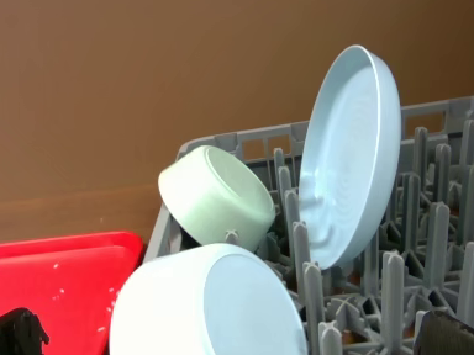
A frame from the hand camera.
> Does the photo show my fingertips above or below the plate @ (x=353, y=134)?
below
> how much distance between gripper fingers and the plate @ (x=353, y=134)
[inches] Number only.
11
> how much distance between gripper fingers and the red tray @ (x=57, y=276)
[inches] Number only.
16
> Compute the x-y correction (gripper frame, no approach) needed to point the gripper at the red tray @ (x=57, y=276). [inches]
8 left; 8 down
